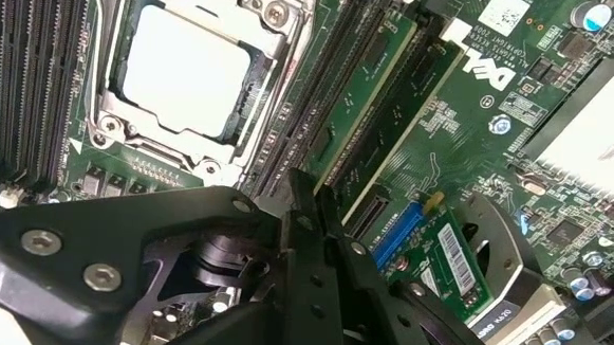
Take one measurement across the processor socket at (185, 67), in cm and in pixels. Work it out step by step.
Physical size ≈ 7.8 cm
Endpoints: (94, 57), (290, 80)
Size in pixels = √((290 - 94)² + (80 - 57)²) = 197 px
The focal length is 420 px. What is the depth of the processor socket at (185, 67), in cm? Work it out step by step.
Depth = focal length · physical size / size in pixels = 420 · 7.8 / 197 = 16.6 cm
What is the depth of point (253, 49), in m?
0.155
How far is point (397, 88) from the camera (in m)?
0.158
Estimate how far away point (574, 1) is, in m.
0.141
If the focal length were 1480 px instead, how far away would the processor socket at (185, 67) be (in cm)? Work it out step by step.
Depth = focal length · physical size / size in pixels = 1480 · 7.8 / 197 = 58.6 cm
